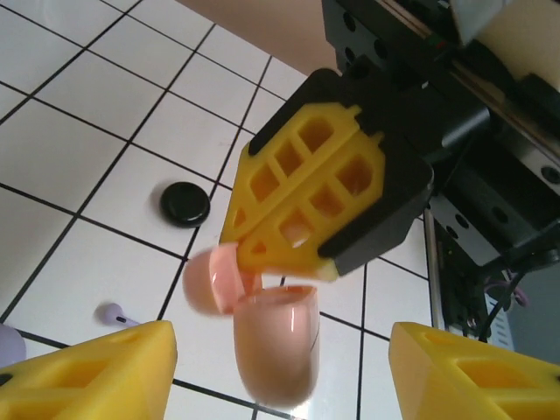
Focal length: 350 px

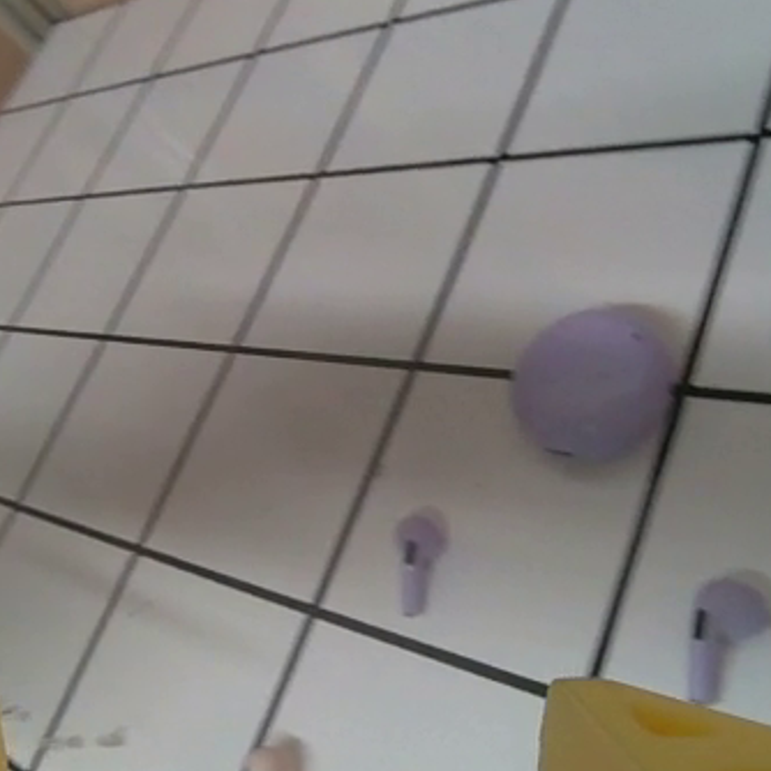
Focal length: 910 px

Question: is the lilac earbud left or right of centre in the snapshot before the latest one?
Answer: Left.

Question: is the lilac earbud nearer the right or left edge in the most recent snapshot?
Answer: Right.

